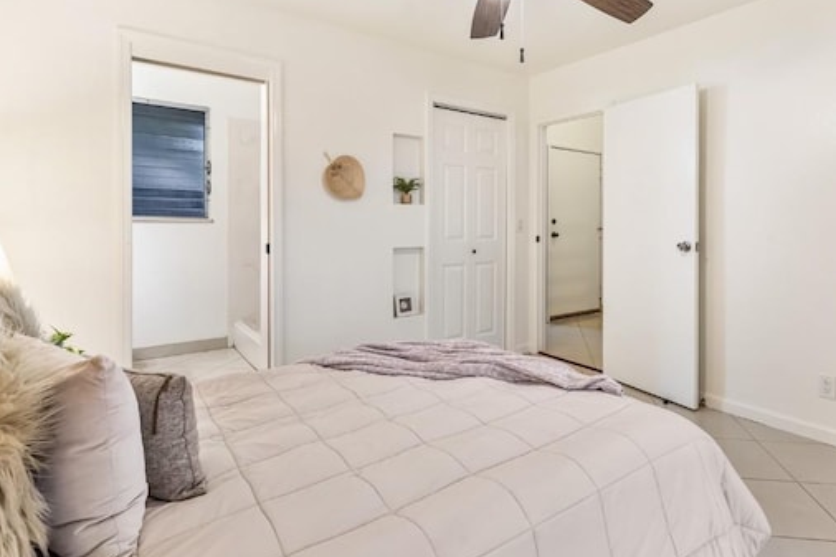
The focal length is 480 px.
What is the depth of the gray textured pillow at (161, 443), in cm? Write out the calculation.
Edge pixels: (157, 371), (182, 500)
Actual size ≈ 28.4 cm
Apparent size = √((182 − 157)² + (500 − 371)²) = 131 px
Depth = focal length × actual size ÷ apparent size = 480 × 28.4 ÷ 131 = 104.1 cm
